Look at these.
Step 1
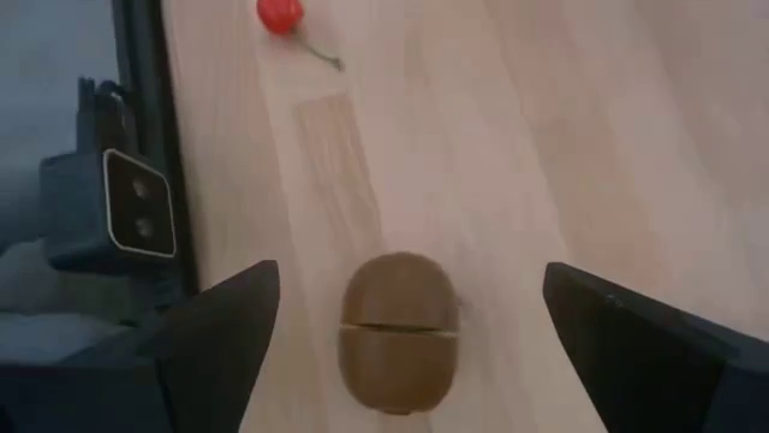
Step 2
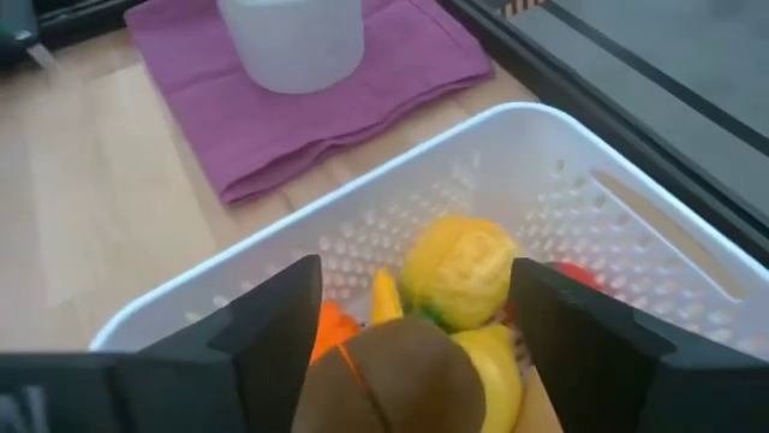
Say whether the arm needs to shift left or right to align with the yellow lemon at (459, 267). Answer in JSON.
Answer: {"estimate": "right"}
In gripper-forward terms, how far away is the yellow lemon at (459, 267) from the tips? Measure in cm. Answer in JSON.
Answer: {"estimate_cm": 5.5}
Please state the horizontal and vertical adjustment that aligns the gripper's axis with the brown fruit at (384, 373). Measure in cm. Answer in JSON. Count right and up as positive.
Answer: {"right_cm": -1.0, "up_cm": -2.9}
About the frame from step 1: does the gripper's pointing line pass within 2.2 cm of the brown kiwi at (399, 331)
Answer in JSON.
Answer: {"estimate": false}
